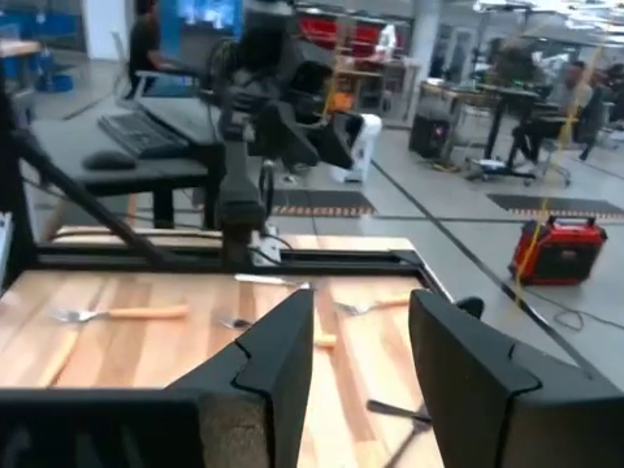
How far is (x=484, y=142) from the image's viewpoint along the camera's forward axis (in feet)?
16.470

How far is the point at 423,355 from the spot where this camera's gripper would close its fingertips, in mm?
21

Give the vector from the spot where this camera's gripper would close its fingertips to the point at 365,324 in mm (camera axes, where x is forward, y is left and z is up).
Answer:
(591, -77, -132)

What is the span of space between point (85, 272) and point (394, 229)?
8.483ft

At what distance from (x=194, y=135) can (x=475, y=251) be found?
2.323 metres

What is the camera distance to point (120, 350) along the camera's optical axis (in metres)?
0.585

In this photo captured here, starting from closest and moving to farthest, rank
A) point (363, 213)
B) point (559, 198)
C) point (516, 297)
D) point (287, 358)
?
point (287, 358)
point (516, 297)
point (363, 213)
point (559, 198)

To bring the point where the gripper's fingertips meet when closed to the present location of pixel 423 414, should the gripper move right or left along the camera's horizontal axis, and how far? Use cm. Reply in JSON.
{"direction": "right", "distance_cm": 13.0}

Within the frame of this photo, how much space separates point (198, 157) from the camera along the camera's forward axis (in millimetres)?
1163

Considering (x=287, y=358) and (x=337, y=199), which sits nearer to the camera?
(x=287, y=358)

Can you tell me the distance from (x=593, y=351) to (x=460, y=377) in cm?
248.3

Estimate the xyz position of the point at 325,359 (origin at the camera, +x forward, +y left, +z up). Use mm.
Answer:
(612, -20, -183)

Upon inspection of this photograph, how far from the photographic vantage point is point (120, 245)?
816mm

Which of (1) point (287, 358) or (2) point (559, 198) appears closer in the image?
(1) point (287, 358)

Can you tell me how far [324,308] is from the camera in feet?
2.383

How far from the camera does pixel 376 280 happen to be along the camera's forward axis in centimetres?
82.9

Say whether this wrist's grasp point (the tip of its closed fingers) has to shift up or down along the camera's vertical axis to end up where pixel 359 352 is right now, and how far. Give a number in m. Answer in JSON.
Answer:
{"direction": "down", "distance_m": 0.161}

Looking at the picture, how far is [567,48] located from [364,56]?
2311 millimetres

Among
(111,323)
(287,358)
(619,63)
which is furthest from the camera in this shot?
(619,63)

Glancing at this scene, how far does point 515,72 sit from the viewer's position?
4.401 meters

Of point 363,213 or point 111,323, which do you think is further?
point 363,213

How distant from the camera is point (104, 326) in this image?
0.626 meters

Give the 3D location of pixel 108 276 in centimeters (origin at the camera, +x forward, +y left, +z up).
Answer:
(74.5, 35.7, -7.5)

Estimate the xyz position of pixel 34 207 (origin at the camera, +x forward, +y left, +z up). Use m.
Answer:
(0.717, 0.469, 0.045)

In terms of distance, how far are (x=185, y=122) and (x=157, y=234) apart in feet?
1.658

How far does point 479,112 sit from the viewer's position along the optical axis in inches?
192.89

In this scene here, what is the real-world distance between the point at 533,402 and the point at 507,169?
4989 millimetres
